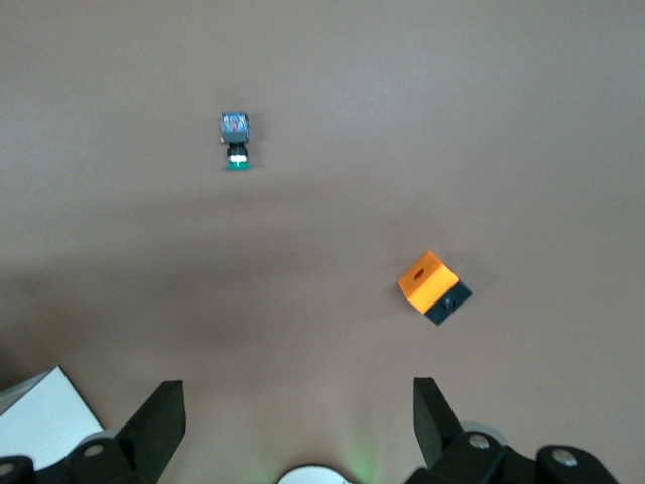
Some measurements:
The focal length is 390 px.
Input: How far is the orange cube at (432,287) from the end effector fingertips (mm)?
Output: 423 mm
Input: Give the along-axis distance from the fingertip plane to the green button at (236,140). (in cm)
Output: 40.0 cm
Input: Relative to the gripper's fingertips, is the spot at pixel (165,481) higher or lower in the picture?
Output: lower
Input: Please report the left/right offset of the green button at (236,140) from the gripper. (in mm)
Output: 109 mm to the left
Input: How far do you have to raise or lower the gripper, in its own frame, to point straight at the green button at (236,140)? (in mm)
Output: 158 mm up
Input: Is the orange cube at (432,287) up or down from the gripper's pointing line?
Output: down
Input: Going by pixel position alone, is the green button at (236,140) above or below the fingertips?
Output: above
